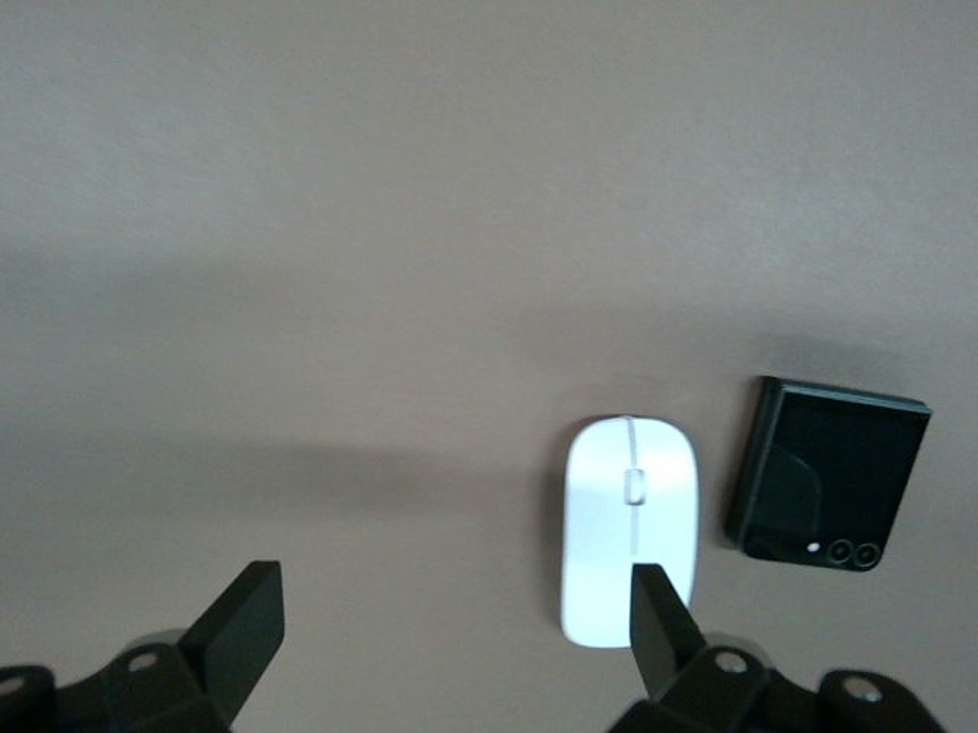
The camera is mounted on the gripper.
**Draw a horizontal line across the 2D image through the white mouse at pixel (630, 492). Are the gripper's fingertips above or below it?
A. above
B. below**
B

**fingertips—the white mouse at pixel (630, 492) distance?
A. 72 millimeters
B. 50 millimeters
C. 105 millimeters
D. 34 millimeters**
C

